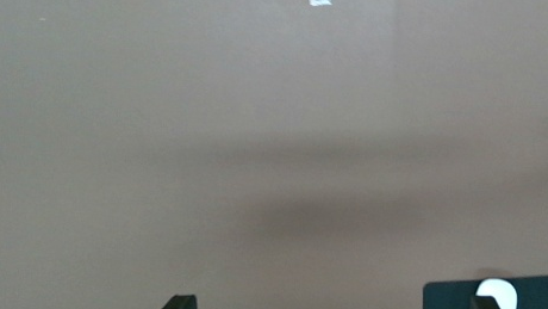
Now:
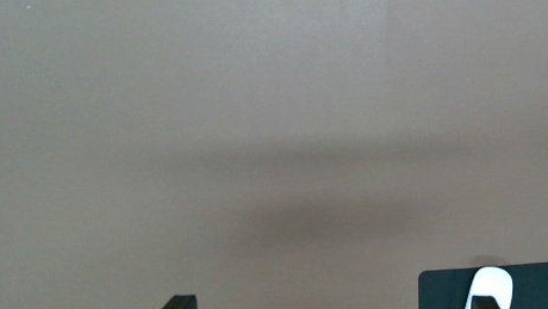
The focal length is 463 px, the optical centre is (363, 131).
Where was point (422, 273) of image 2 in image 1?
[426, 284]
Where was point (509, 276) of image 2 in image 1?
[513, 288]
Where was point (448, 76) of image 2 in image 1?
[455, 91]
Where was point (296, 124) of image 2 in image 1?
[303, 136]
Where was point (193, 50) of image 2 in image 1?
[203, 63]
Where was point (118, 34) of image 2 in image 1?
[130, 46]
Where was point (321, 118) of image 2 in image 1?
[328, 131]
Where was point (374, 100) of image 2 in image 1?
[381, 113]
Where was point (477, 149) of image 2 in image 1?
[482, 163]
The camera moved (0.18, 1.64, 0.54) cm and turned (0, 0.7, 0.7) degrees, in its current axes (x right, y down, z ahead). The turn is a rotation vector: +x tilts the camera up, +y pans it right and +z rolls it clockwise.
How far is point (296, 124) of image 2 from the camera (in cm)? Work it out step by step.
Same point in image 1: (303, 136)
Lens distortion: small
Without the rotation = (303, 136) rotated by (0, -0.7, -0.7) degrees = (297, 137)
Parallax in y = 137 - 124 = 13 px
Pixels from centre = 137 - 131 = 6 px
Depth = (focal length × move down - pixels from centre × move ahead) / parallax = (463 × 1.64 - 6 × 0.54) / 13 = (759.32 - 3.24) / 13 = 756.08 / 13 = 58.2 cm
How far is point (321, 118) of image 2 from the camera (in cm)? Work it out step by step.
Same point in image 1: (328, 131)
Lens distortion: small
Without the rotation = (328, 131) rotated by (0, -0.7, -0.7) degrees = (322, 131)
Parallax in y = 131 - 118 = 13 px
Pixels from centre = 131 - 131 = 0 px
Depth = (focal length × move down - pixels from centre × move ahead) / parallax = (463 × 1.64 - 0 × 0.54) / 13 = (759.32 - 0) / 13 = 759.32 / 13 = 58.4 cm
